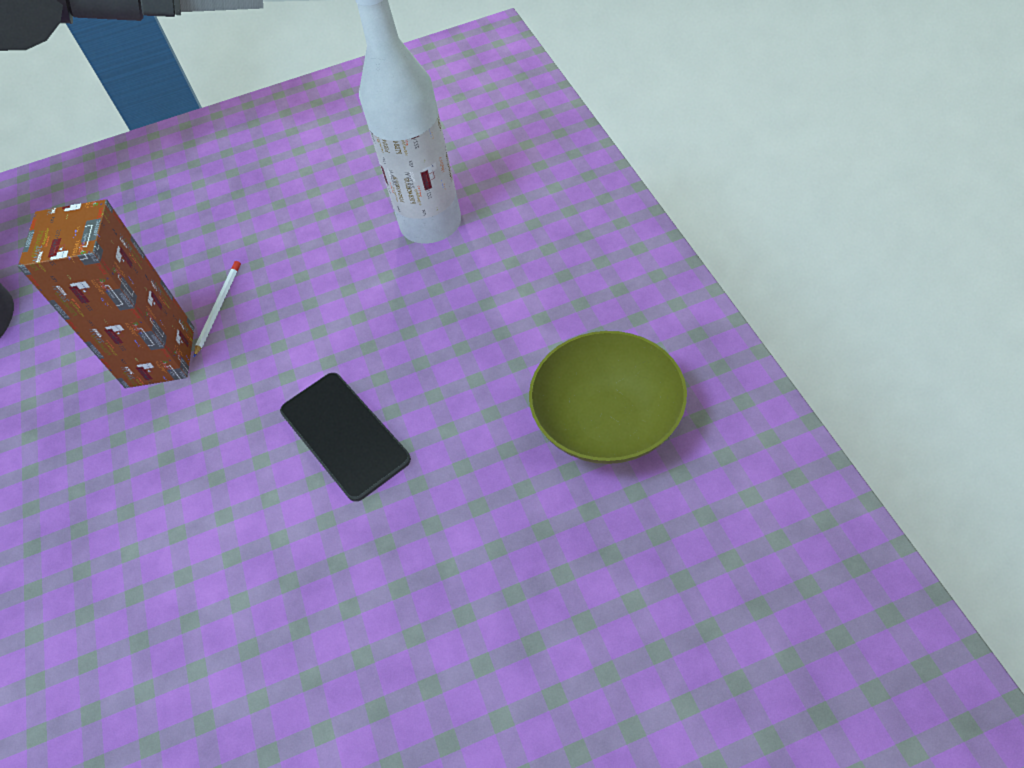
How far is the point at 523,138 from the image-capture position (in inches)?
41.70

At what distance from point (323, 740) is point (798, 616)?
399mm

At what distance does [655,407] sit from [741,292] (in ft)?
4.275

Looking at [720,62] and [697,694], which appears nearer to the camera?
[697,694]

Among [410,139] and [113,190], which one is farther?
[113,190]

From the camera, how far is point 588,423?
2.611ft

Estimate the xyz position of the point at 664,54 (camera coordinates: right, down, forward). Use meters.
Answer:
(0.482, -1.041, 2.583)

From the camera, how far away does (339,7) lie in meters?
2.964

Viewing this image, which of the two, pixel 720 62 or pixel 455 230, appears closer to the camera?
pixel 455 230

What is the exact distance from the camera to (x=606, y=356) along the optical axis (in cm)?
81.7

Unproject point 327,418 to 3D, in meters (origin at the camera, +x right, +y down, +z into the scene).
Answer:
(-0.187, 0.035, 0.829)

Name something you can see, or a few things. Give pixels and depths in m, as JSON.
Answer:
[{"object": "box", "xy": [108, 292], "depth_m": 0.774}, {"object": "bowl", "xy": [607, 396], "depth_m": 0.811}]

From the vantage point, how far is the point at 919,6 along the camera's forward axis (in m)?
2.576

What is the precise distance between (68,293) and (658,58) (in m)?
2.218

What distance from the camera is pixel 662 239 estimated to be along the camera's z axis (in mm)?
930

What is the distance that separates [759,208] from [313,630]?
5.885ft

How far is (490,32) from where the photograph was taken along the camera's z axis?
120.6 centimetres

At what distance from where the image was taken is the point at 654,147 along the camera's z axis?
92.03 inches
